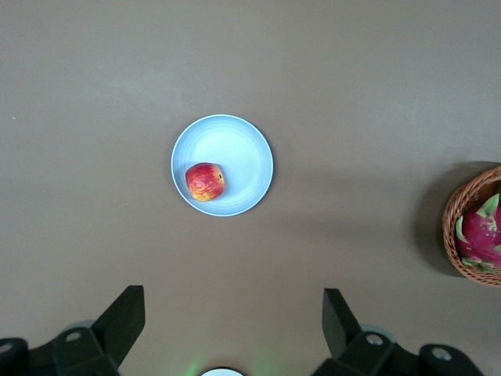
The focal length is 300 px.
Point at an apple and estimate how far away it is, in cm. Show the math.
Pixel: (206, 183)
Endpoints: (198, 163), (212, 199)
Apparent span = √((212 - 198)² + (199 - 163)²) = 39 px
Actual span ≈ 7.3 cm
Distance = focal length · actual span / apparent span = 300 · 7.3 / 39 = 56.2 cm
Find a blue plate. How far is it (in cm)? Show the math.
Pixel: (227, 141)
Endpoints: (171, 165), (272, 165)
Apparent span = 272 - 171 = 101 px
Actual span ≈ 19.9 cm
Distance = focal length · actual span / apparent span = 300 · 19.9 / 101 = 59.1 cm
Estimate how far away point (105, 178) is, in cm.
62.9
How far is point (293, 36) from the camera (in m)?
0.569
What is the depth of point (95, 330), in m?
0.114
